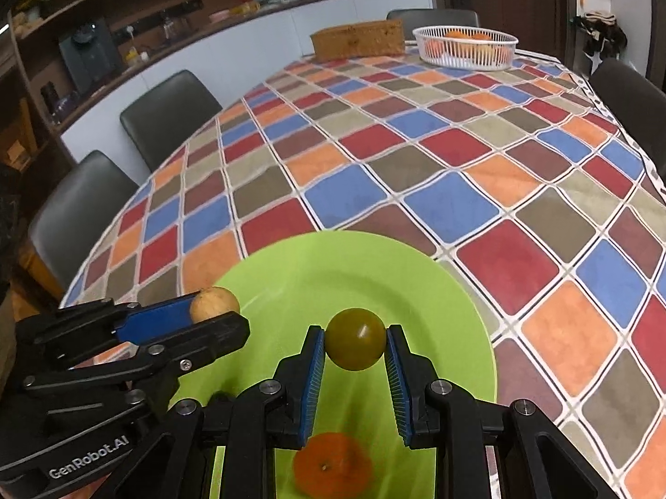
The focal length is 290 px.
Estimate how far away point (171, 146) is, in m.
0.796
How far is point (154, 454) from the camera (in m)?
0.047
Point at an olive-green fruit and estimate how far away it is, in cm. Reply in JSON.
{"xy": [356, 338], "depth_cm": 11.2}
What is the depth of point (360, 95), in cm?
44.4
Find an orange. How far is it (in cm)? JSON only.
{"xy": [331, 467], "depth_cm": 10.7}
